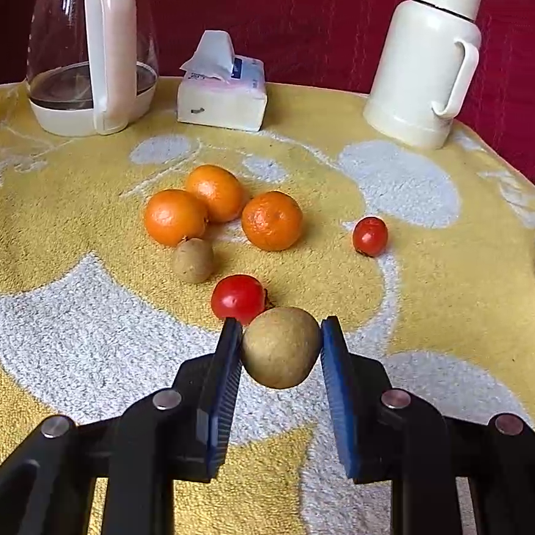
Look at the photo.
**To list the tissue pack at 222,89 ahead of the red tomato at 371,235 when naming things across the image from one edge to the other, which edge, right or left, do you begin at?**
Left

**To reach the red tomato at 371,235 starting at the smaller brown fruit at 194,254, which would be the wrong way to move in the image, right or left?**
Left

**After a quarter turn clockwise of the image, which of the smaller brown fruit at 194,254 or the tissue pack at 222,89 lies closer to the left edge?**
The smaller brown fruit

